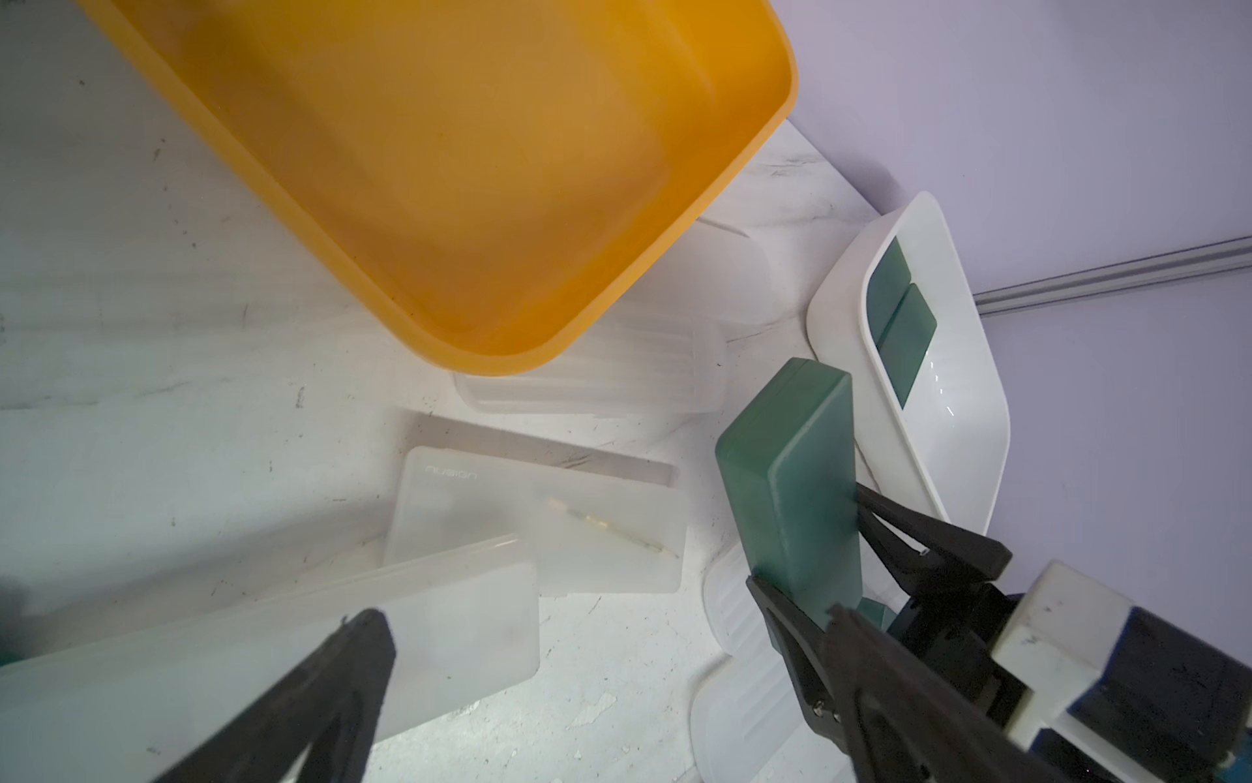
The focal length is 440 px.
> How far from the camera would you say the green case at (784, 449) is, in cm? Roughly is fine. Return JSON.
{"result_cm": 19}
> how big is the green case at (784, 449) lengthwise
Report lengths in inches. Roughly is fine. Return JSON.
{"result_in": 5}
